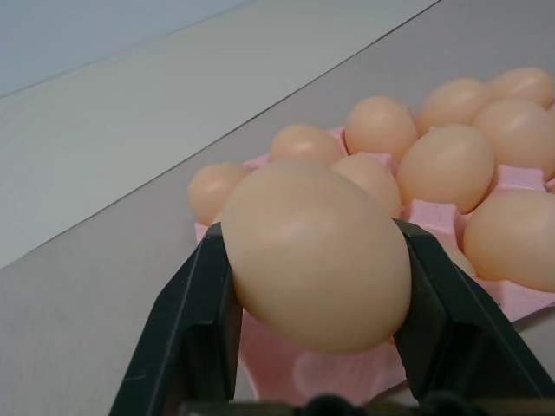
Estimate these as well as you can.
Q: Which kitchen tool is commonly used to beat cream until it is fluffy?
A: A whisk
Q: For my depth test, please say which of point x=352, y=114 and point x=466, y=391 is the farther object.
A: point x=352, y=114
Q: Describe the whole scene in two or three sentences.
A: A dark two-fingered gripper holds a light brown egg close to the camera. Behind it, more eggs sit in a pink tray on a plain grey surface, with a pale area beyond the surface's edge.
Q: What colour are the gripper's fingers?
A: Black or very dark grey
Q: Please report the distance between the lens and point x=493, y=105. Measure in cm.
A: about 17.0 cm
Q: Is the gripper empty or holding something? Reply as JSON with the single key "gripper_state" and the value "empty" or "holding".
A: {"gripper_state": "holding"}
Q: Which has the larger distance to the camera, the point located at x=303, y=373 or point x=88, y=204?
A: point x=88, y=204
